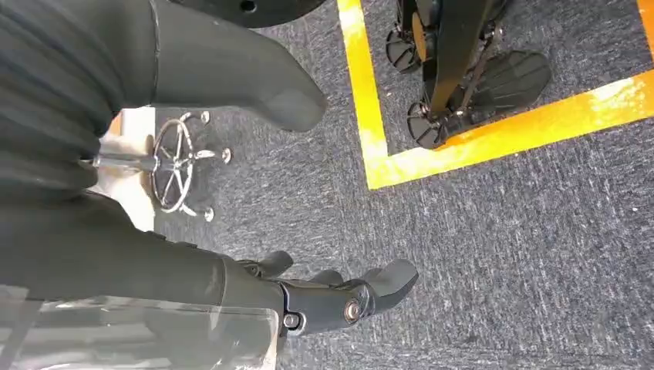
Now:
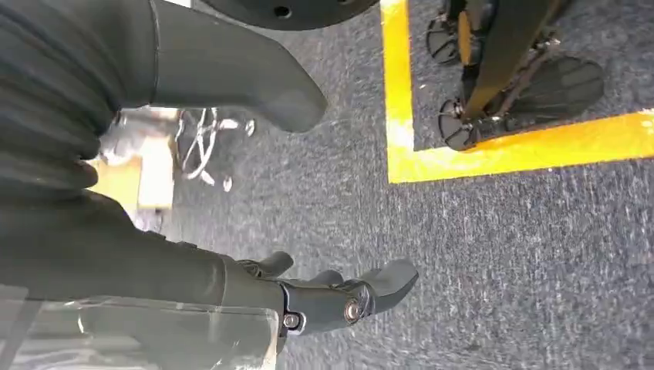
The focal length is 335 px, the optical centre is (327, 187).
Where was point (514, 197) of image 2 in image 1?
[488, 185]
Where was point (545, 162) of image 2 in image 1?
[511, 148]
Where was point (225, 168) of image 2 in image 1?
[205, 199]
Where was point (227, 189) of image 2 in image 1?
[209, 219]
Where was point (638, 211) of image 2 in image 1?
[600, 181]
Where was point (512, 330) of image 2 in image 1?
[506, 314]
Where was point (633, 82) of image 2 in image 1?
[575, 67]
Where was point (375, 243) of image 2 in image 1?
[363, 251]
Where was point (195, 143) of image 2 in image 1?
[173, 177]
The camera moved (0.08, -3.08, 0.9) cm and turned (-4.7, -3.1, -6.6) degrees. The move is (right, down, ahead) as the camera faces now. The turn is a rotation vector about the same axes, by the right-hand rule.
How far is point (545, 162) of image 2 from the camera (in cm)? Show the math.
Same point in image 1: (511, 148)
Lens distortion: small
Corrected for the turn = (511, 148) rotated by (4.7, 3.1, 6.6) degrees = (543, 142)
Parallax in y = 142 − 162 = -20 px
Pixels from centre = 142 − 187 = -45 px
Depth = (focal length × move down − pixels from centre × move ahead) / parallax = (335 × (-3.08) − (-45) × 0.9) / (-20) = (-1031.8 − (-40.5)) / (-20) = -991.3 / (-20) = 49.6 cm
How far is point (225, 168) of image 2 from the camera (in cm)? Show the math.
Same point in image 1: (205, 199)
Lens distortion: small
Corrected for the turn = (205, 199) rotated by (4.7, 3.1, 6.6) degrees = (226, 159)
Parallax in y = 159 − 168 = -9 px, too small to triangulate
Estimated depth ≈ 109.8 cm
